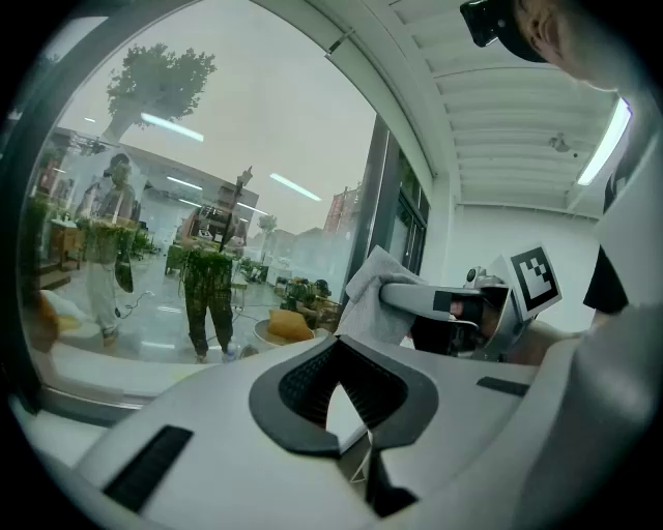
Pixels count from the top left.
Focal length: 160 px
The spot at pixel [463, 319] and the spot at pixel [372, 149]: which is further from the camera?
Answer:
the spot at pixel [372, 149]
The spot at pixel [354, 266] and the spot at pixel [374, 327]: which is further from the camera?
Answer:
the spot at pixel [354, 266]
The spot at pixel [444, 266] and the spot at pixel [401, 312]: which is further from the camera?
Answer:
the spot at pixel [444, 266]
Has the spot at pixel [419, 186] got more than 63 cm of space between it and the camera? Write 1 for yes and 0 for no.
Answer:
1
